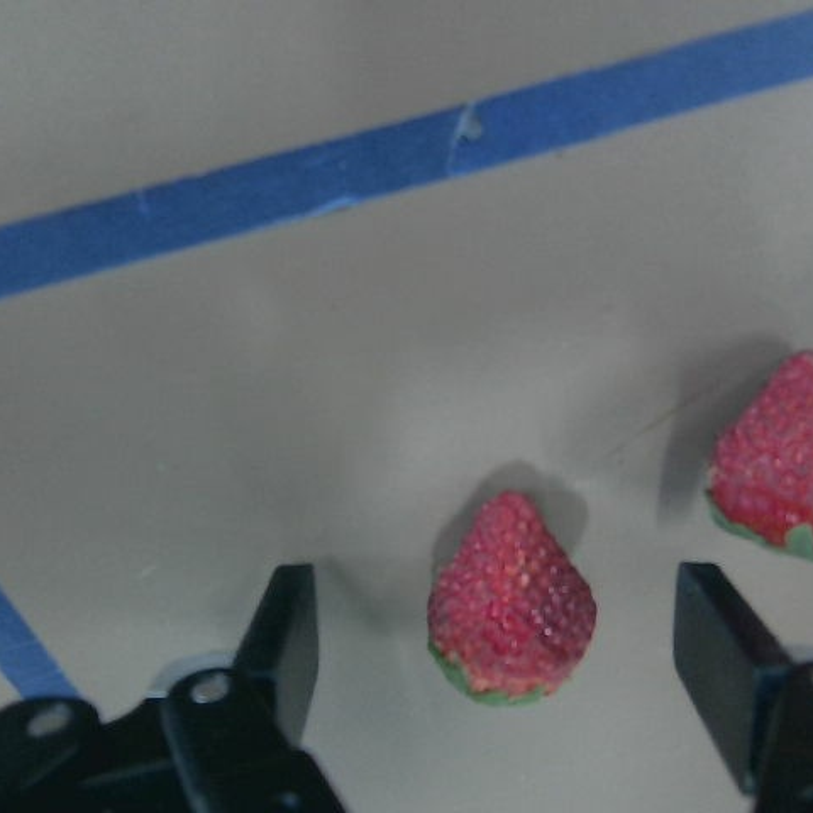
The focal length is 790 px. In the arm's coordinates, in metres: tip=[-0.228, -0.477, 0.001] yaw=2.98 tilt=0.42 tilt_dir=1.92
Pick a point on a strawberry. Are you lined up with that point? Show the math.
Strawberry: at (512, 610)
Where the gripper would land: (496, 596)
Error right in the picture ≈ -0.001 m
Error up in the picture ≈ 0.014 m
Picture right, in the arm's axes = (cos(yaw), sin(yaw)) = (cos(2.98), sin(2.98)) = (-0.987, 0.161)
Picture up, in the arm's axes = (-sin(yaw), cos(yaw)) = (-0.161, -0.987)
Move = error right × picture right + error up × picture up = -0.001 × (-0.987, 0.161) + 0.014 × (-0.161, -0.987) = (-0.001, -0.014) m
Goal = tip + move = (-0.228, -0.477) + (-0.001, -0.014) = (-0.229, -0.491) m
Distance to move = √((-0.001)² + (-0.014)²) = 0.014 m
Lined up (within 0.02 m)? 0.014 < 0.02, so yes
